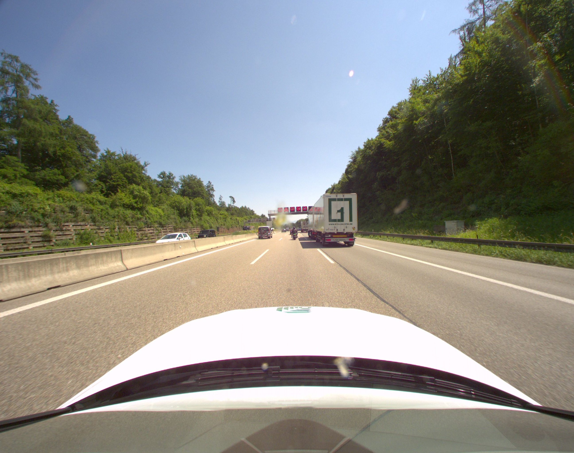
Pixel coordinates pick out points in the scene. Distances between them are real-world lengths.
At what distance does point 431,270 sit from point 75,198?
4253cm

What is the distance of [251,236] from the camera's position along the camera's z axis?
32.4 meters

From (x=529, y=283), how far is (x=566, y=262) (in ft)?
13.7

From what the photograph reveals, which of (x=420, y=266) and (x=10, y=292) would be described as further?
(x=420, y=266)

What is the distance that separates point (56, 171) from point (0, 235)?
1219 inches

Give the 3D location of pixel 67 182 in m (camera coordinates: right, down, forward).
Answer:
(-48.92, -9.18, 47.10)

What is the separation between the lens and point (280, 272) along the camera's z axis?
717 centimetres

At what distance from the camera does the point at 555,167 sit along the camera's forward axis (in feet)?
45.6

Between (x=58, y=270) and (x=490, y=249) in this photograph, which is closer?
(x=58, y=270)

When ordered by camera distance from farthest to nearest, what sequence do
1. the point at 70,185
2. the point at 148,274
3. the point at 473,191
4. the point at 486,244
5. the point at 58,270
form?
the point at 70,185, the point at 473,191, the point at 486,244, the point at 148,274, the point at 58,270

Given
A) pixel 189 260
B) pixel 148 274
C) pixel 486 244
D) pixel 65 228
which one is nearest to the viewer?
pixel 148 274

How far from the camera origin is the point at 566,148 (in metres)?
13.4

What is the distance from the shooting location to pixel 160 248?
10601 mm

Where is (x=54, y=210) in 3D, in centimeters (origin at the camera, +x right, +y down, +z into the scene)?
(-3006, -185, 2730)

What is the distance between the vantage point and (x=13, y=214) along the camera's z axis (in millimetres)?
22993

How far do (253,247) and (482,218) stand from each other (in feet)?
56.5

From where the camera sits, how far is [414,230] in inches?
747

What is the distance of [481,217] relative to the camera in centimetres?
1701

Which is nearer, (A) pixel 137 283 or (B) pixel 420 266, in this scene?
(A) pixel 137 283

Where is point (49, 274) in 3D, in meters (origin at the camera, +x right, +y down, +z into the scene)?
(-6.45, 1.30, 5.74)

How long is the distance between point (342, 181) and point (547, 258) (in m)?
74.0

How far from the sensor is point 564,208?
37.1 ft

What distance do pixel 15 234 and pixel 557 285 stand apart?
3974 centimetres
